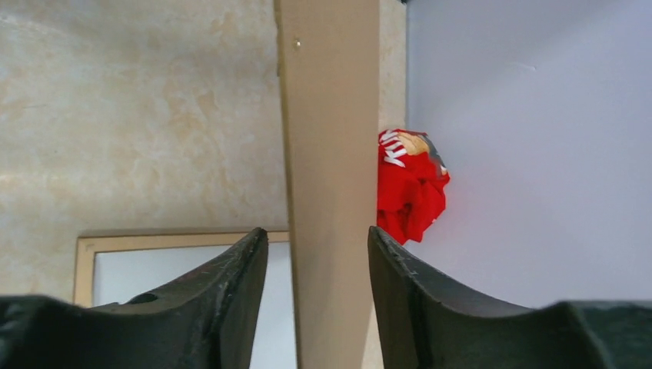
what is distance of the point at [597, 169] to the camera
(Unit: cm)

around 52.8 centimetres

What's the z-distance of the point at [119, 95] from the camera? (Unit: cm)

around 39.7 centimetres

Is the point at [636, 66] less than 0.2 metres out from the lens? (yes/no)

no

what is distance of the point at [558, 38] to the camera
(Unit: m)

around 0.572 metres

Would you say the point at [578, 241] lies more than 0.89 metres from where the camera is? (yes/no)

no

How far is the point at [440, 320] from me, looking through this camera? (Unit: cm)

around 6.0 centimetres

